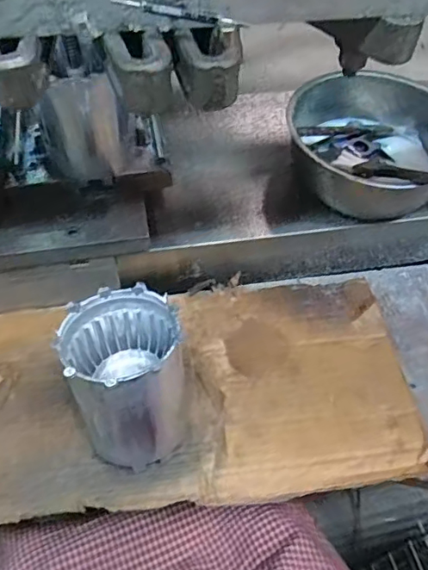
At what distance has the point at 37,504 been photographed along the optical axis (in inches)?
17.75

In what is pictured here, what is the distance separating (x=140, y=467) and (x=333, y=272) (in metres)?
0.312

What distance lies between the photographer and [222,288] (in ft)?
1.902

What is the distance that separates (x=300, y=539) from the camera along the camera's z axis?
59.1 cm

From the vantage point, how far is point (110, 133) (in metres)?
0.495

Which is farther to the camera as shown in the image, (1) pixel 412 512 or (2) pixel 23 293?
(1) pixel 412 512

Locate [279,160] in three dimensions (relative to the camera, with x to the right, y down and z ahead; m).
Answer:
(0.078, -0.148, 0.626)

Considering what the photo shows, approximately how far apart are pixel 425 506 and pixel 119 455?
91.0 cm

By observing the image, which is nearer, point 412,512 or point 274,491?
point 274,491

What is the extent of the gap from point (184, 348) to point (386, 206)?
25.4 cm

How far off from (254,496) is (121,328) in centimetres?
18.0

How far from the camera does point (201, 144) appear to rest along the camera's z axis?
0.655m

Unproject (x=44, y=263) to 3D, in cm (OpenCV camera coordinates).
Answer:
(-15.9, -2.0, 50.4)

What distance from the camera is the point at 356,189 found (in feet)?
1.738

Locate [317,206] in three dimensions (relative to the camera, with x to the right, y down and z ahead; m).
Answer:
(0.115, -0.088, 0.584)

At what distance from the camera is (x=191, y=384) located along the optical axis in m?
0.512

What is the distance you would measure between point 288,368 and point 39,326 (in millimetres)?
250

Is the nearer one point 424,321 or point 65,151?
point 65,151

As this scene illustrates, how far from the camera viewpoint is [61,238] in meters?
0.492

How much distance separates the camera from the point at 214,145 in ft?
2.148

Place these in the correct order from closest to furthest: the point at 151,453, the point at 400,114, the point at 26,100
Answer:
the point at 26,100 < the point at 151,453 < the point at 400,114

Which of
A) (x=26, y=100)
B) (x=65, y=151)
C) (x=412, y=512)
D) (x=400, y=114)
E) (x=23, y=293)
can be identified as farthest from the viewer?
(x=412, y=512)

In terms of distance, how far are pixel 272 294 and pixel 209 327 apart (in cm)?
8.0
